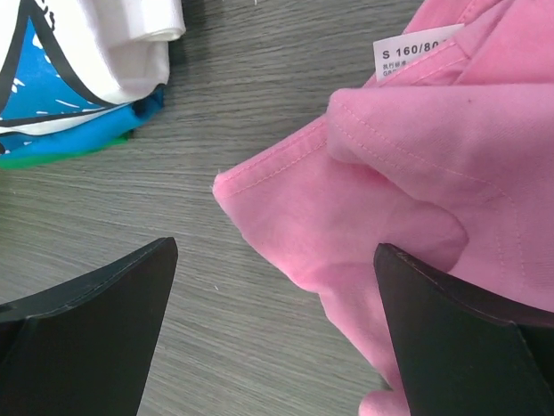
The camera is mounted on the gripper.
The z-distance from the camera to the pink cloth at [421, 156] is 11.3 centimeters.
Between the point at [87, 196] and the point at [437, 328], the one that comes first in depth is the point at [437, 328].
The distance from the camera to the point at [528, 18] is 10.3 centimeters.
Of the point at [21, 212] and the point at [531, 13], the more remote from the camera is the point at [21, 212].
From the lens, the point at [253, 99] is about 17.3 centimeters away.
